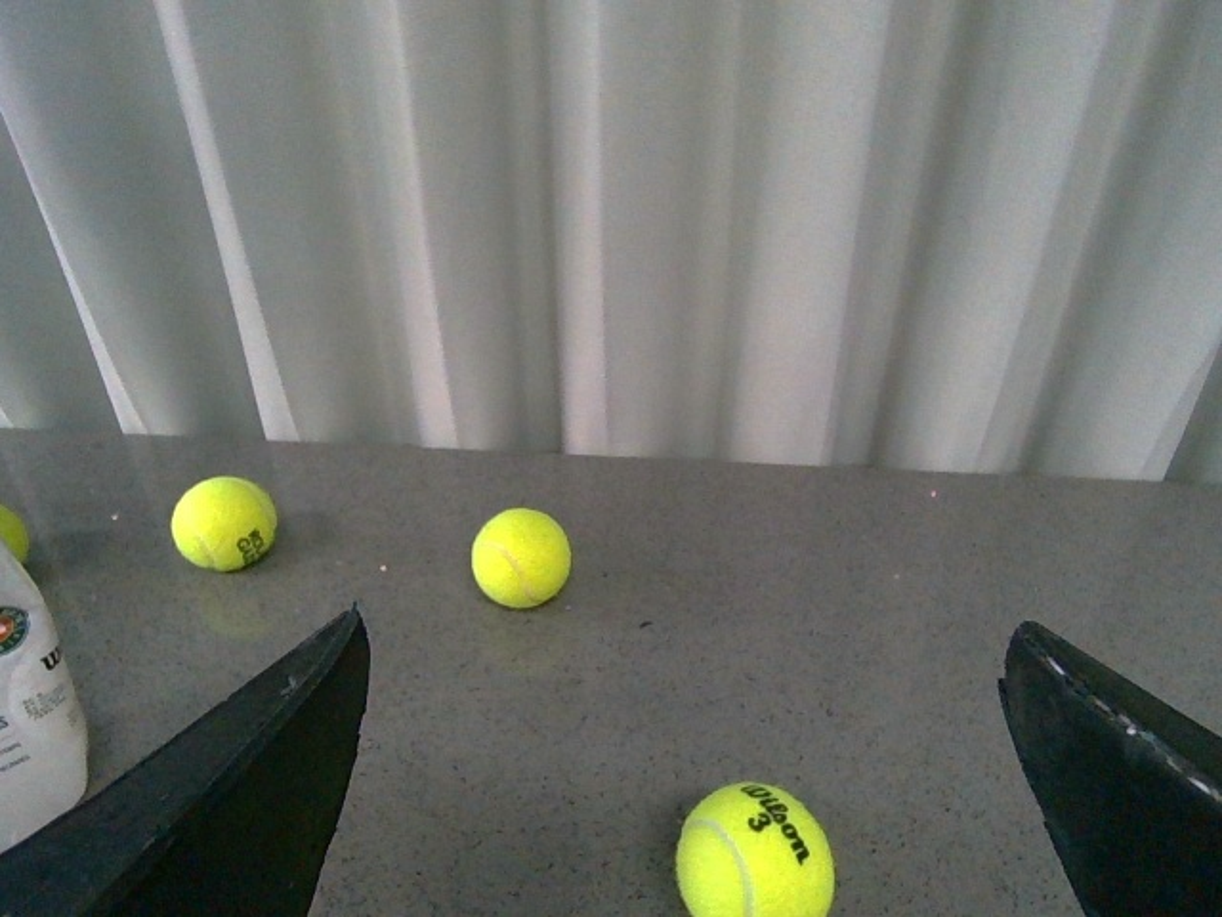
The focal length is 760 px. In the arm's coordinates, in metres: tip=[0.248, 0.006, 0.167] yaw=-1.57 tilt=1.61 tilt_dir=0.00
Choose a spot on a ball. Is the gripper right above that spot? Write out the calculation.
Ball: at (753, 854)
Where the gripper would land: below the image
Offset right in the image ≈ 0.042 m
Offset up in the image ≈ 0.117 m
Image right, in the arm's axes = (cos(yaw), sin(yaw)) = (cos(-1.57), sin(-1.57)) = (0.001, -1.000)
Image up, in the arm's axes = (-sin(yaw), cos(yaw)) = (1.000, 0.001)
Move = offset right · image right + offset up · image up = 0.042 · (0.001, -1.000) + 0.117 · (1.000, 0.001) = (0.117, -0.042) m
New position = tip + move = (0.248, 0.006) + (0.117, -0.042) = (0.365, -0.036) m
Distance to move = √(0.117² + (-0.042)²) = 0.124 m
Lined up (within 0.02 m)? 0.124 ≥ 0.02, so no
